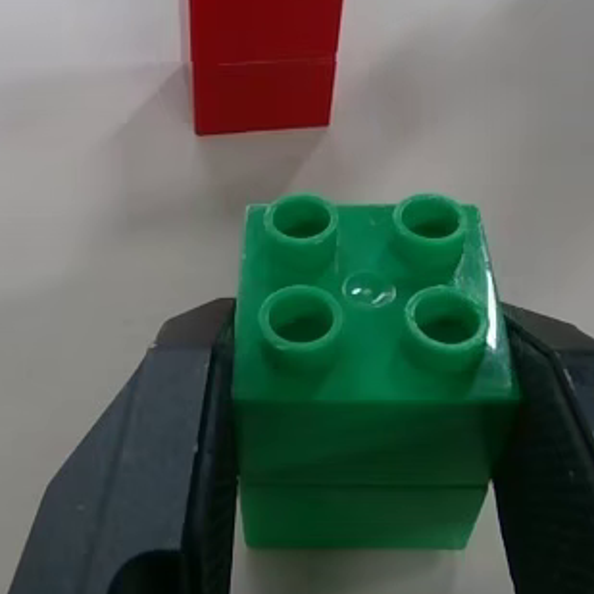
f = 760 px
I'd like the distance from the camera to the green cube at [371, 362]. Approx. 8 cm.
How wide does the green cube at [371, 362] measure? Approx. 3 cm.
